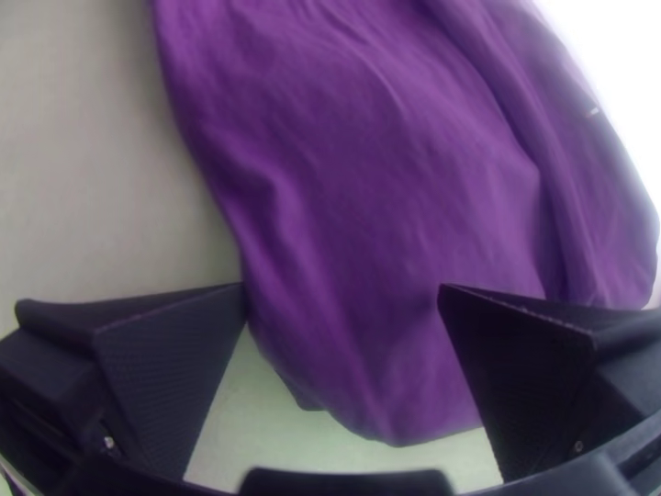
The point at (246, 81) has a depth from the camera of 109 mm.
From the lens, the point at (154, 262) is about 126 mm away.
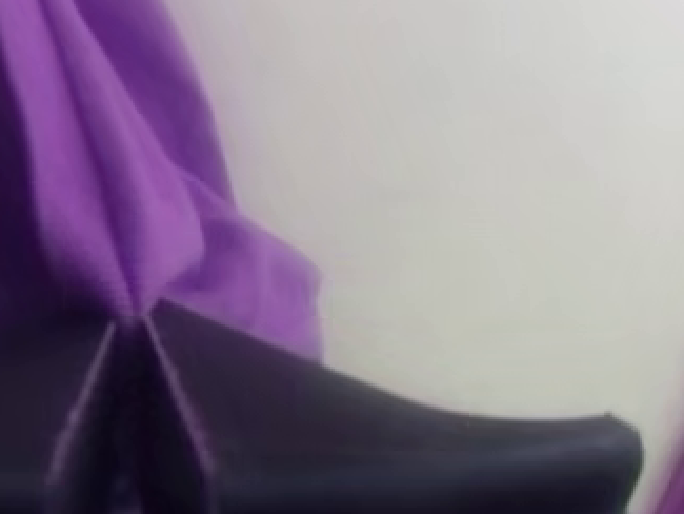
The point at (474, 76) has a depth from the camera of 249 mm.
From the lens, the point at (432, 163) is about 239 mm away.
